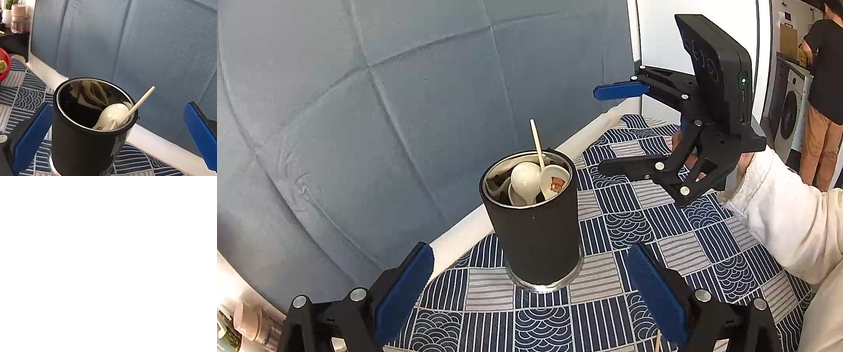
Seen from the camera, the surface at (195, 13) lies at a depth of twenty-four centimetres.
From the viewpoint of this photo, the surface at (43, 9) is forty-six centimetres away.
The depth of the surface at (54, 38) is forty-seven centimetres.
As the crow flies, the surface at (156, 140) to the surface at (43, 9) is fifty-one centimetres.
